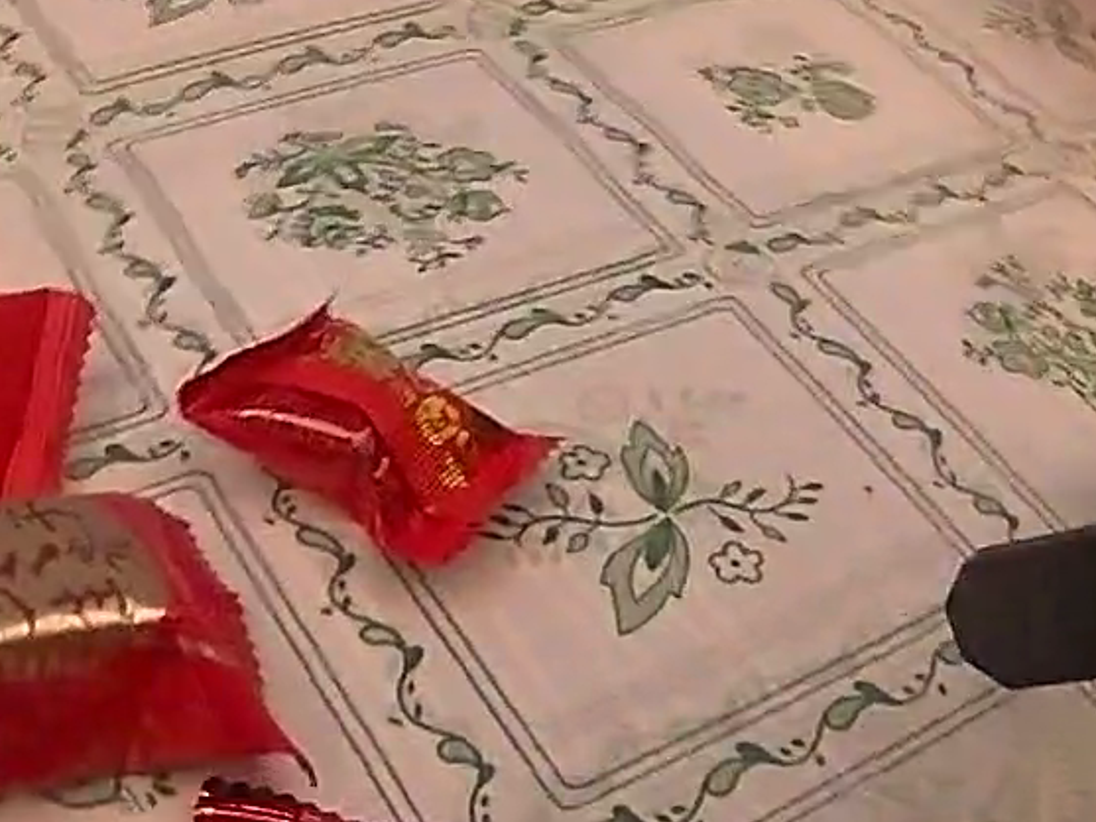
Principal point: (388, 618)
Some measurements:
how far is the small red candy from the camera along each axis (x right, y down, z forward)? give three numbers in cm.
0.5, -1.4, 20.9
